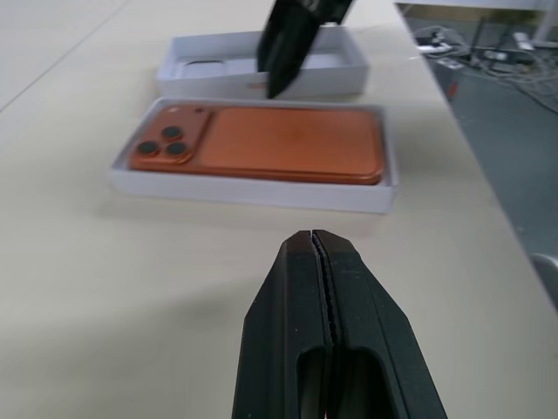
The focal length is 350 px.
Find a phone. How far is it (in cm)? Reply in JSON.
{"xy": [343, 150], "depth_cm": 21.3}
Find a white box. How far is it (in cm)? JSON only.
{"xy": [364, 198], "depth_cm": 19.9}
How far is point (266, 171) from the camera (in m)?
0.20
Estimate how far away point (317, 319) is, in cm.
6.1
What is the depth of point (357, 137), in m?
0.22
